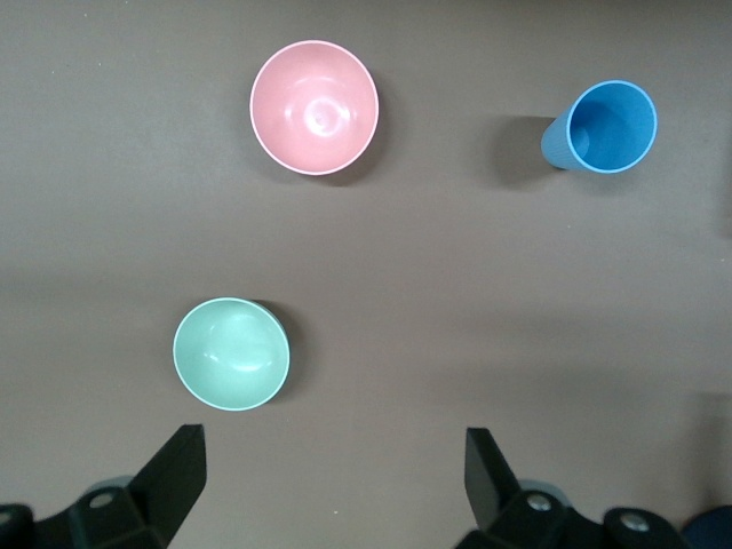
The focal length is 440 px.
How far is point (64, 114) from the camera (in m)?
0.52
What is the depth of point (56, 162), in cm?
53.3
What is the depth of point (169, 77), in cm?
51.4
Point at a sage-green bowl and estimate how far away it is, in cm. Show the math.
Pixel: (230, 355)
Opposite edges: (173, 354), (289, 354)
Size in pixels = 289 - 173 = 116 px
True size ≈ 13.6 cm
Depth = focal length × true size / size in pixels = 440 × 13.6 / 116 = 51.6 cm
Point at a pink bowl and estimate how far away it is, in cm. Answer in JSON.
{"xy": [316, 108], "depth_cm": 50.3}
